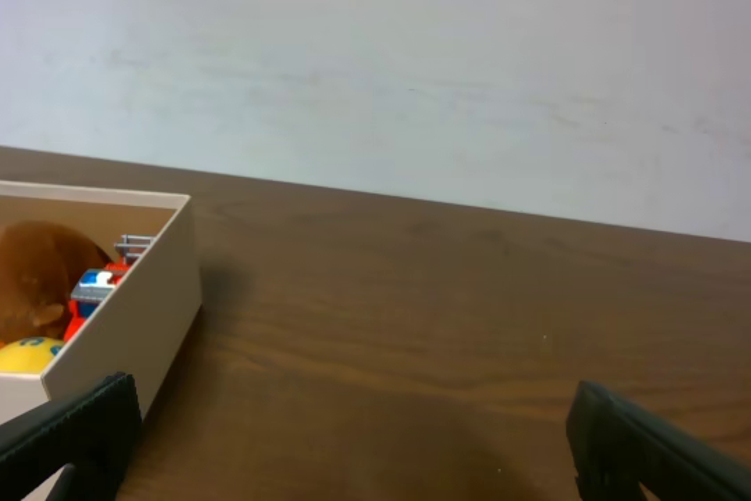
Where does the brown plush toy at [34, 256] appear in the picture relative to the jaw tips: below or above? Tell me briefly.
In the picture, the brown plush toy at [34, 256] is above the jaw tips.
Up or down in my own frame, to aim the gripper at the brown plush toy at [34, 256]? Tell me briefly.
It's down in the gripper's frame.
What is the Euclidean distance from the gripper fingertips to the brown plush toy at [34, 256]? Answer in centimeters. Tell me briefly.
Distance is 28.1 centimetres.
